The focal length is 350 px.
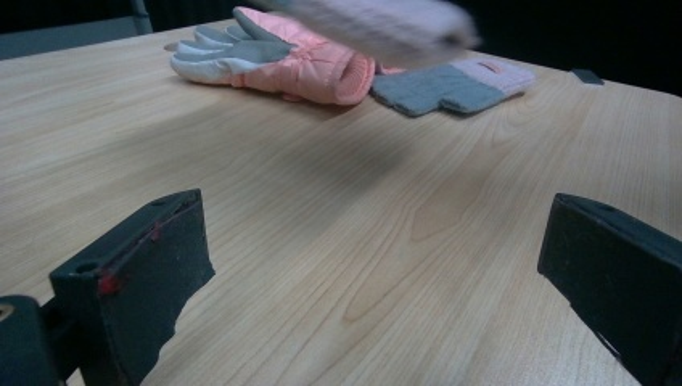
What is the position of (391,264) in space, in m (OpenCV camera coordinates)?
(0.025, 0.034, 0.165)

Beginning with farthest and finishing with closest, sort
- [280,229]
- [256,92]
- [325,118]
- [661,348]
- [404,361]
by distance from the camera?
[256,92] > [325,118] > [280,229] > [404,361] > [661,348]

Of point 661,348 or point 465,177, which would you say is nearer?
point 661,348

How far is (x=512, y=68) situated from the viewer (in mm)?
368

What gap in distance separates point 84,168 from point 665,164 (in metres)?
0.397

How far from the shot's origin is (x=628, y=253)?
0.067 meters

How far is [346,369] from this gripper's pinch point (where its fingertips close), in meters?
0.059

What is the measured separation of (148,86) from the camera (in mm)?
331

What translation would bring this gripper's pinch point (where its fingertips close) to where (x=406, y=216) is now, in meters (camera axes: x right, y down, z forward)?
(0.026, 0.007, 0.080)

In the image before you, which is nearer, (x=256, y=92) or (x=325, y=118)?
(x=325, y=118)

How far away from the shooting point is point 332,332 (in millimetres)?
136

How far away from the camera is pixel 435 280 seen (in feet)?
0.519

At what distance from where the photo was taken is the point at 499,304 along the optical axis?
149mm

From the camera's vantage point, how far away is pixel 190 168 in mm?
222

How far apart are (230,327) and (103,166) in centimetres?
15.4

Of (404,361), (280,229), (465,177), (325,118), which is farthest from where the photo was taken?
(325,118)

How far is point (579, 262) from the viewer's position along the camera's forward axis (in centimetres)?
7.8

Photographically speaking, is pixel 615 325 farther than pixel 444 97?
No

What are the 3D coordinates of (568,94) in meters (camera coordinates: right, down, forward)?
(0.233, -0.100, 0.352)

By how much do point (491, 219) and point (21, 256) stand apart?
235 mm

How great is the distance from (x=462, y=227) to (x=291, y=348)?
109 mm

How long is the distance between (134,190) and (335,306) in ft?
0.459

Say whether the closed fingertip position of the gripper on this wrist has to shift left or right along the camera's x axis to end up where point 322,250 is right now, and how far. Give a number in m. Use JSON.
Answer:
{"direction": "left", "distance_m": 0.019}

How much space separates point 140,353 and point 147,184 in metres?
0.165

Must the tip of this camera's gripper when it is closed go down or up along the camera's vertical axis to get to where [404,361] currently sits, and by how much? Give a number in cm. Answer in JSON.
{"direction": "down", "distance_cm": 5.5}

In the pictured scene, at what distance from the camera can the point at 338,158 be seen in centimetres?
23.8

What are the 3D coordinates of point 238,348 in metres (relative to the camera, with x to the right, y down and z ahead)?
(-0.037, 0.058, 0.129)
